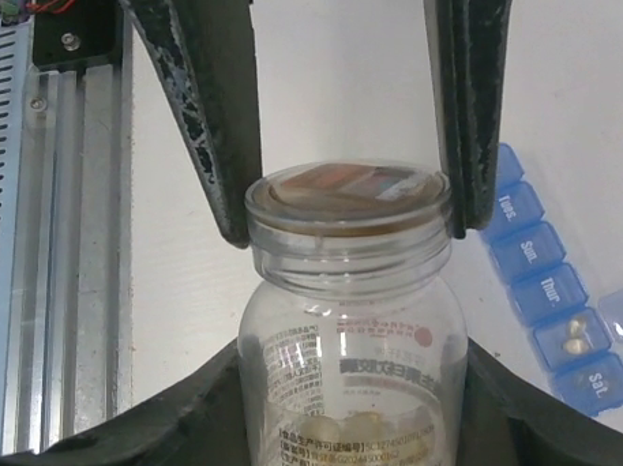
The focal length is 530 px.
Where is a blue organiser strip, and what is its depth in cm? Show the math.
Position in the image: (571, 339)
Edges: (511, 300), (574, 268)
Apparent span = sqrt((574 - 511)^2 + (300 - 268)^2) = 71 px
Actual span: about 4.1 cm
Distance = focal length * actual span / apparent span = 530 * 4.1 / 71 = 30.6 cm
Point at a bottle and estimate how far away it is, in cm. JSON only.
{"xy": [353, 338], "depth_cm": 9.9}
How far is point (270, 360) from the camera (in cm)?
10.6
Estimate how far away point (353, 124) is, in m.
0.373
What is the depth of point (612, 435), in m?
0.080
